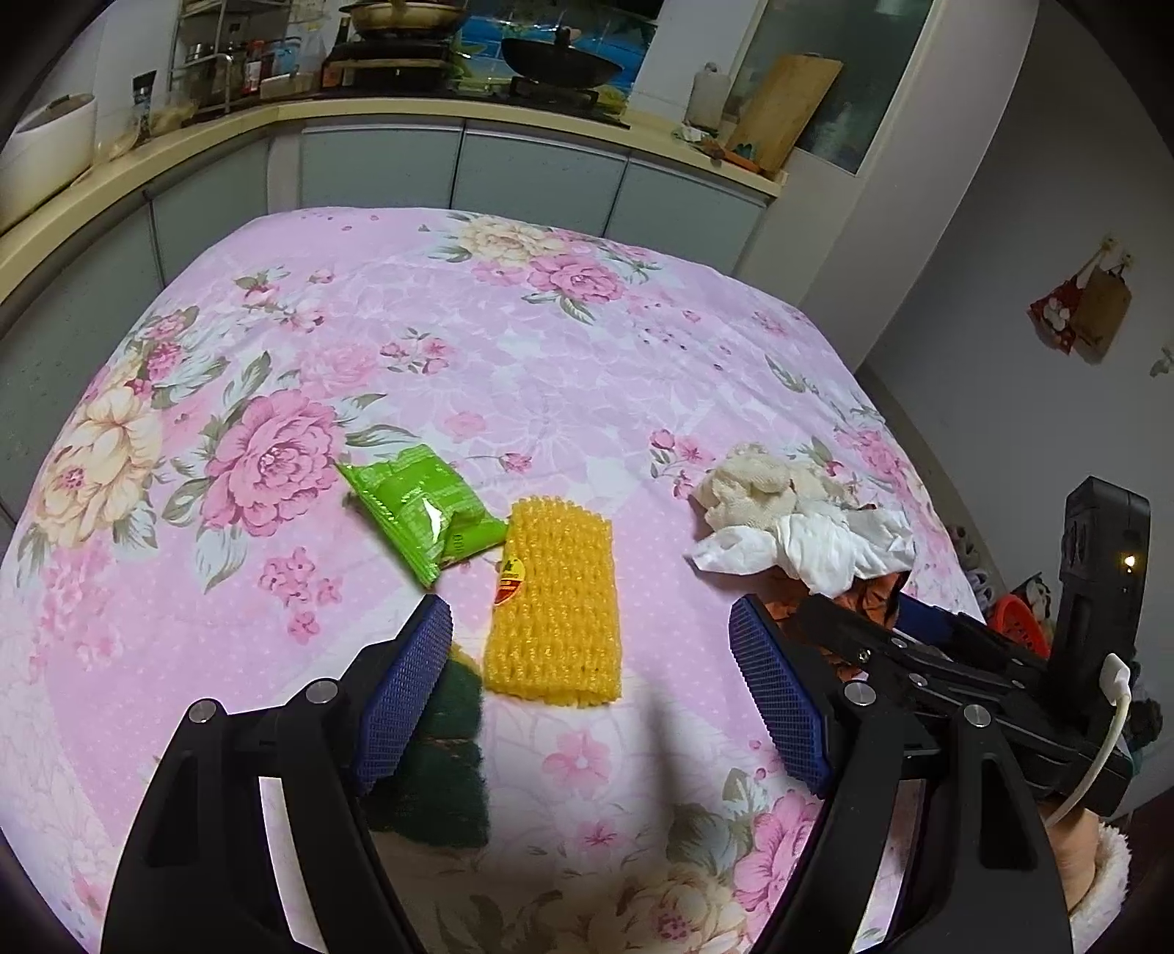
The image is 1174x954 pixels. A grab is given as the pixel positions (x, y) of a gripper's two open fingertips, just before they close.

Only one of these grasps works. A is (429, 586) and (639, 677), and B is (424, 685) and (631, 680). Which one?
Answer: B

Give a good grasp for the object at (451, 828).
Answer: [[418, 637], [638, 605]]

